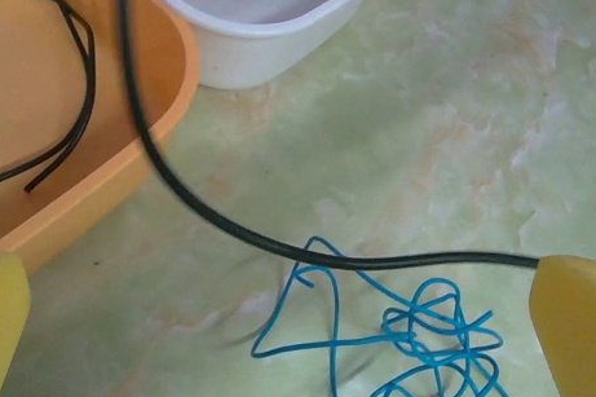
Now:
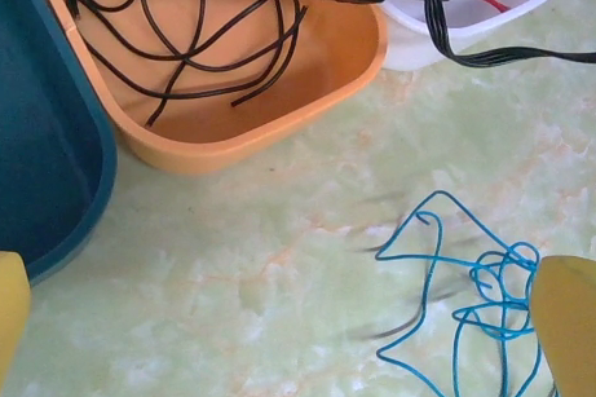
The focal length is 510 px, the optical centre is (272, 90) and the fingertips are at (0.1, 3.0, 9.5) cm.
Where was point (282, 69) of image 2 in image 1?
[88, 119]
